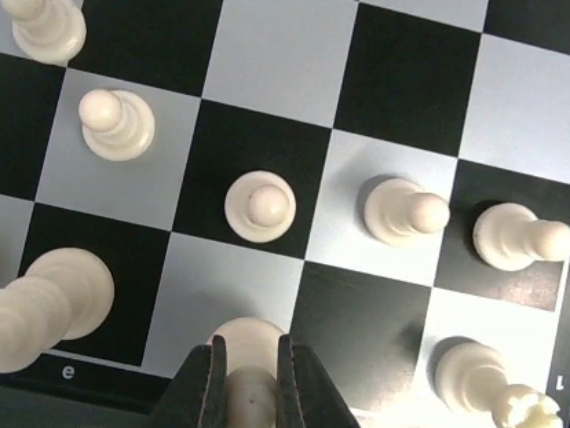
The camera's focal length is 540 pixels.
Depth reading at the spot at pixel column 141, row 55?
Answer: 121mm.
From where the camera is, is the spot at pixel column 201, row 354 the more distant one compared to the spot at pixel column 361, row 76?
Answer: No.
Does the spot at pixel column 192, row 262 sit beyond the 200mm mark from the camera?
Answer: No.
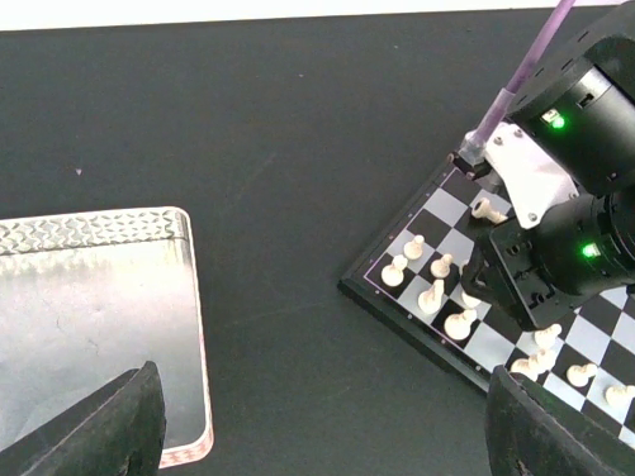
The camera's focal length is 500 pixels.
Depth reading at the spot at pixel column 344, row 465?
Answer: 341mm.
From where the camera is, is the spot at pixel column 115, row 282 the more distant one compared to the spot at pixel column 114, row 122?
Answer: No.
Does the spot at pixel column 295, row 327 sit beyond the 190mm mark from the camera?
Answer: Yes.
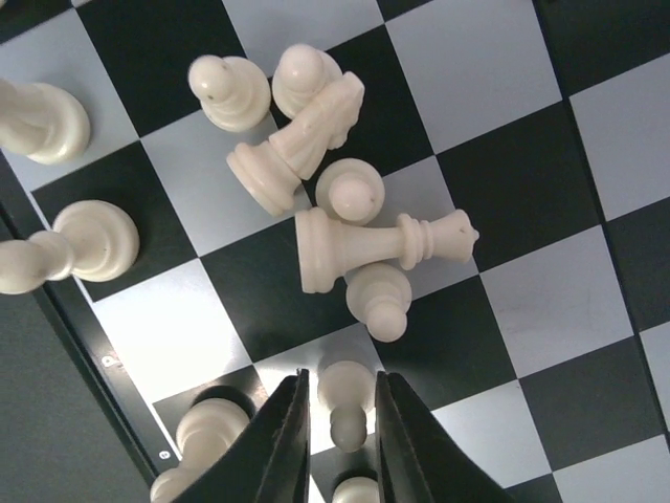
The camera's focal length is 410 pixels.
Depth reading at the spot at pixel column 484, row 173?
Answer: 97mm.
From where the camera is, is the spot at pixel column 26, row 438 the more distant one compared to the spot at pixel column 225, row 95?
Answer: Yes.
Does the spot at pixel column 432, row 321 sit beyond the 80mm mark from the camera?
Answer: Yes.
